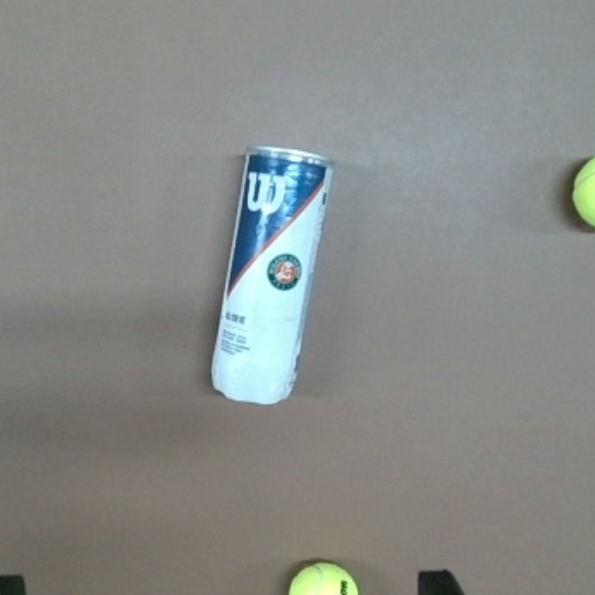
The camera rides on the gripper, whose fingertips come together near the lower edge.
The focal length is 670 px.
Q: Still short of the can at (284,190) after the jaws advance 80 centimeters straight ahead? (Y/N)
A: N
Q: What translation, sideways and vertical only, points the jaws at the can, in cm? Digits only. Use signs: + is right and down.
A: (+2.8, -13.5)
